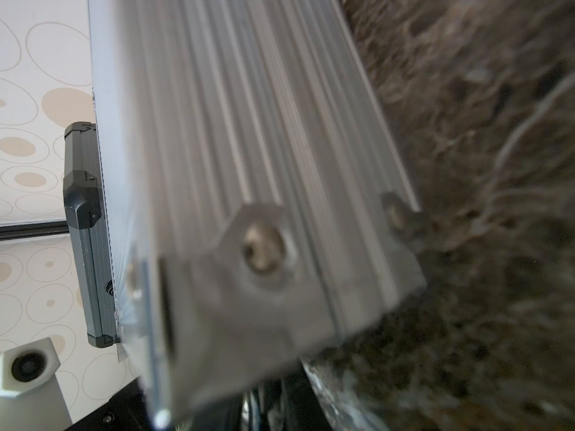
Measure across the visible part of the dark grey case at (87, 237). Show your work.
True size ≈ 36.0 cm
Endpoints: (75, 122), (100, 347)
Size in pixels = √((100 - 75)² + (347 - 122)²) = 226 px
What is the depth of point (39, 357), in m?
0.200
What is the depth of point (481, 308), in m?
0.054
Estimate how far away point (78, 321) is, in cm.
71.1
